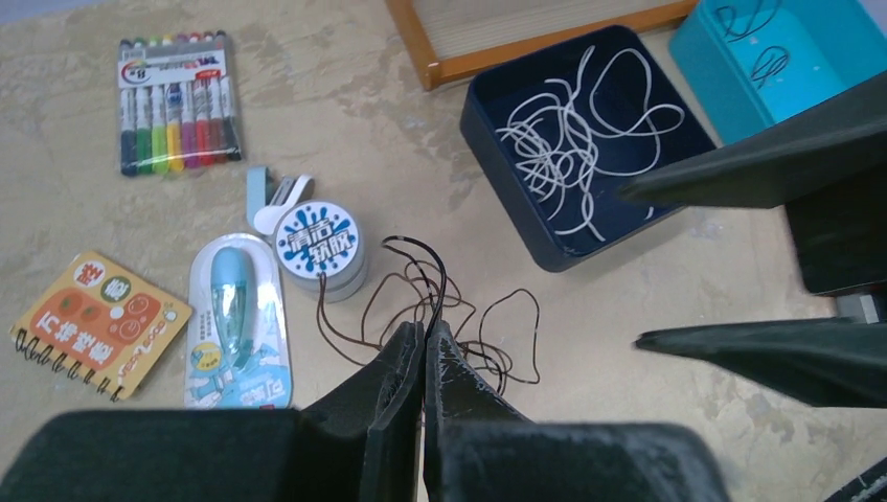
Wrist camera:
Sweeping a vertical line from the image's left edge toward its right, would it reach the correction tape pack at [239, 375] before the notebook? No.
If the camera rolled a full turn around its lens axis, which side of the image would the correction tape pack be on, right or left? Left.
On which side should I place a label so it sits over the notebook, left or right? Left.
